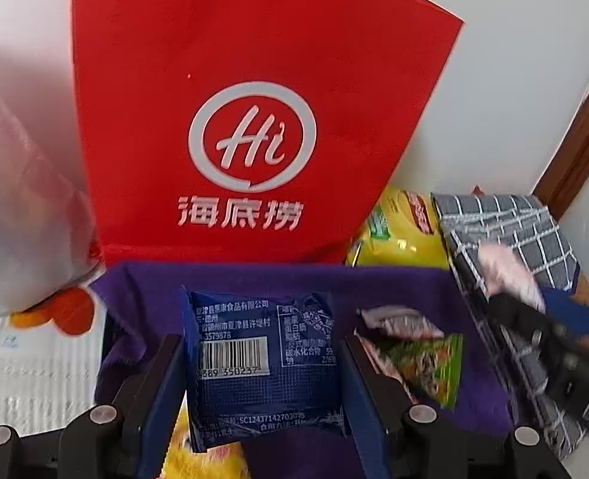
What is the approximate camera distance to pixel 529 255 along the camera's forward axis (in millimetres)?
427

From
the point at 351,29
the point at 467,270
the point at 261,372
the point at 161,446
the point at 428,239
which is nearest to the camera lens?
the point at 161,446

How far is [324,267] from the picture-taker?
1.085 feet

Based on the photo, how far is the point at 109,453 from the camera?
0.060m

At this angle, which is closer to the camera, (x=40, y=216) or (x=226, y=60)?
(x=226, y=60)

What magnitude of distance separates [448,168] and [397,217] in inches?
6.14

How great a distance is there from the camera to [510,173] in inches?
20.81

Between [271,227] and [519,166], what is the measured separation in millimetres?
476

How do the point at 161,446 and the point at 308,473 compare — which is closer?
the point at 161,446

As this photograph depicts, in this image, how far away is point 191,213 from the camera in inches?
10.40

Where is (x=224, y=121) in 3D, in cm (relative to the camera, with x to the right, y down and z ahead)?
(-4.2, -7.3, 21.5)

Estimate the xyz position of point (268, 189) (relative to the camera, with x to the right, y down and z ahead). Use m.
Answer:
(-0.018, -0.036, 0.263)

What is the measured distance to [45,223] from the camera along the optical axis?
231 millimetres

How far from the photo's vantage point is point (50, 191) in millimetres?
237

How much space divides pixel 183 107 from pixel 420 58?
14.9 cm

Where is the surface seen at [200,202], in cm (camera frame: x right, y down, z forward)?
(-6.8, -2.7, 25.9)

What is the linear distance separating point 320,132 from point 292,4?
0.090 m

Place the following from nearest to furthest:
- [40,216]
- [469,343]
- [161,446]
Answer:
[161,446] < [40,216] < [469,343]

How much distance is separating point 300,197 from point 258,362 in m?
0.185

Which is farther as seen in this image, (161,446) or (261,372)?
(261,372)

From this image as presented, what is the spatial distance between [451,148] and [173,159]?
376 millimetres

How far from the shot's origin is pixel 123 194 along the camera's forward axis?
0.236 m

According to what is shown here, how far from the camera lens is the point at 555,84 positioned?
1.358 feet
